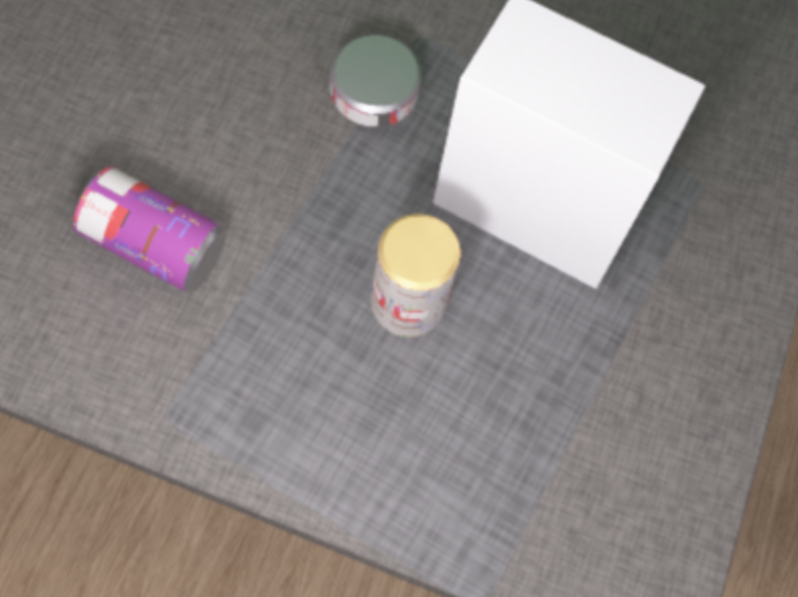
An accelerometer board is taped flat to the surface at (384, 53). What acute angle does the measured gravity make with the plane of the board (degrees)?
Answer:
90
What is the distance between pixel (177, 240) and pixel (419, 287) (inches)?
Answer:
8.5
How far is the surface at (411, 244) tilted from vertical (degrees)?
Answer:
90
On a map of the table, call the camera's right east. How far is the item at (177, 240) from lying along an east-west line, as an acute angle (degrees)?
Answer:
28
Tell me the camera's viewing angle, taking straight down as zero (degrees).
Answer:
21
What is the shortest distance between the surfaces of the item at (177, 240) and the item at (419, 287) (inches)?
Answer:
5.3
